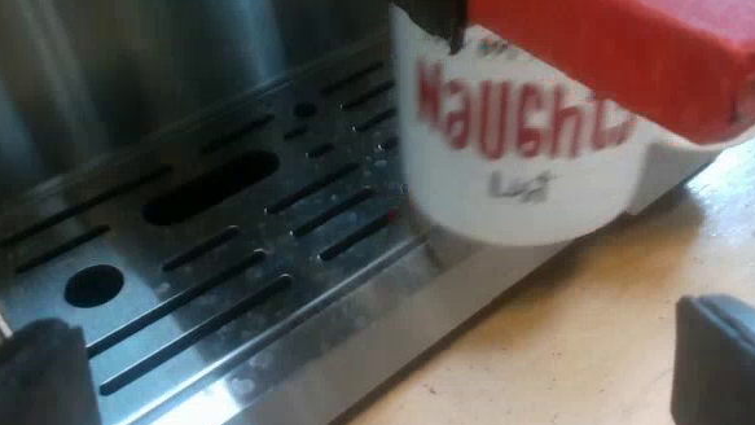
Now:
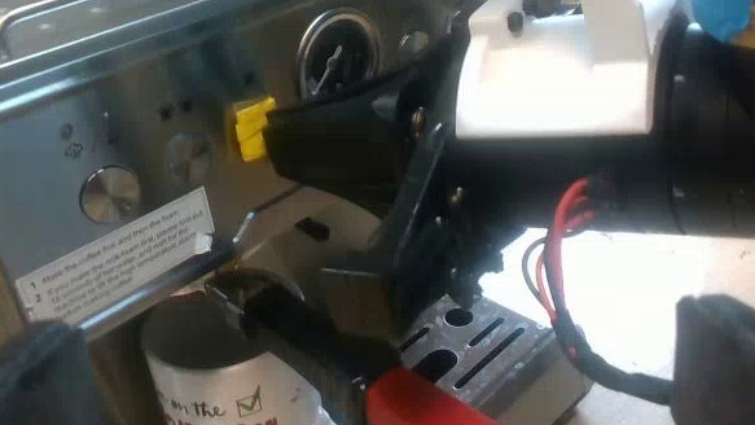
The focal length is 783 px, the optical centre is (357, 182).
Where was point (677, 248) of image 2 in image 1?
out of view
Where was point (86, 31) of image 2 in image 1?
out of view
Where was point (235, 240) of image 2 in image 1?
out of view
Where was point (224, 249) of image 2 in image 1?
out of view
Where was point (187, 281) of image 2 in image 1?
out of view
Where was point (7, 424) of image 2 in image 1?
on the gripper
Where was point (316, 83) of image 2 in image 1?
out of view
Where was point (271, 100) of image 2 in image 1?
out of view
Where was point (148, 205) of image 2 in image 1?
out of view
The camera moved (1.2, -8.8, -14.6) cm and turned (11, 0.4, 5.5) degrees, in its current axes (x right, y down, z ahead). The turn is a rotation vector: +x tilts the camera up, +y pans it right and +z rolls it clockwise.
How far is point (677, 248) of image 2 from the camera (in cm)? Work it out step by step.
In image 1: out of view, so can't triangulate
Depth by eye ≈ 64.3 cm
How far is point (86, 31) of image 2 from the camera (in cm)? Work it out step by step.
In image 1: out of view, so can't triangulate
Depth by eye ≈ 23.7 cm
